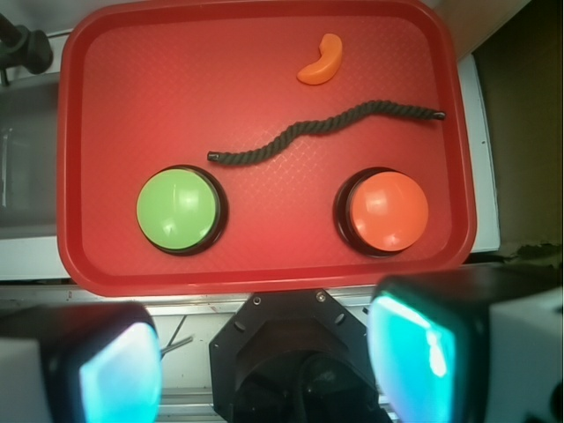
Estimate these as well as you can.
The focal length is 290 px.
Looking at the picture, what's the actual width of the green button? 2.7 inches.
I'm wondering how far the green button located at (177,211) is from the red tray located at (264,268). 3.9 inches.
